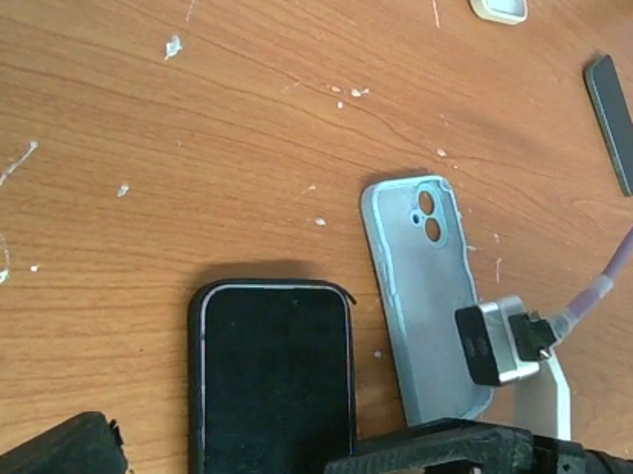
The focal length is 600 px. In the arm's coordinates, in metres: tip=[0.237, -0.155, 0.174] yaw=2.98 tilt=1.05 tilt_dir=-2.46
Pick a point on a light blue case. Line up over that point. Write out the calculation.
Light blue case: at (424, 272)
Spot straight below the gripper: (31, 420)
Gap right in the image ≈ 0.203 m
Gap up in the image ≈ 0.082 m
Image right, in the arm's axes = (cos(yaw), sin(yaw)) = (cos(2.98), sin(2.98)) = (-0.987, 0.161)
Image up, in the arm's axes = (-sin(yaw), cos(yaw)) = (-0.161, -0.987)
Move = gap right * image right + gap up * image up = 0.203 * (-0.987, 0.161) + 0.082 * (-0.161, -0.987) = (-0.214, -0.048) m
New position = tip + move = (0.237, -0.155) + (-0.214, -0.048) = (0.023, -0.203) m
Length of the move = sqrt((-0.214)^2 + (-0.048)^2) = 0.219 m
Already lined up (within 0.02 m)? 0.219 >= 0.02, so no
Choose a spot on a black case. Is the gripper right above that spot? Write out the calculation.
Black case: at (196, 456)
Spot straight below the gripper: (31, 420)
Gap right in the image ≈ 0.059 m
Gap up in the image ≈ -0.015 m
Image right, in the arm's axes = (cos(yaw), sin(yaw)) = (cos(2.98), sin(2.98)) = (-0.987, 0.161)
Image up, in the arm's axes = (-sin(yaw), cos(yaw)) = (-0.161, -0.987)
Move = gap right * image right + gap up * image up = 0.059 * (-0.987, 0.161) + (-0.015) * (-0.161, -0.987) = (-0.056, 0.024) m
New position = tip + move = (0.237, -0.155) + (-0.056, 0.024) = (0.181, -0.131) m
Length of the move = sqrt((-0.056)^2 + 0.024^2) = 0.061 m
Lined up (within 0.02 m)? 0.061 >= 0.02, so no
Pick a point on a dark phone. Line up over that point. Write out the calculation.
Dark phone: at (271, 381)
Spot straight below the gripper: (31, 420)
Gap right in the image ≈ 0.090 m
Gap up in the image ≈ 0.015 m
Image right, in the arm's axes = (cos(yaw), sin(yaw)) = (cos(2.98), sin(2.98)) = (-0.987, 0.161)
Image up, in the arm's axes = (-sin(yaw), cos(yaw)) = (-0.161, -0.987)
Move = gap right * image right + gap up * image up = 0.090 * (-0.987, 0.161) + 0.015 * (-0.161, -0.987) = (-0.091, 0.000) m
New position = tip + move = (0.237, -0.155) + (-0.091, 0.000) = (0.146, -0.155) m
Length of the move = sqrt((-0.091)^2 + 0.000^2) = 0.091 m
Already lined up (within 0.02 m)? 0.091 >= 0.02, so no
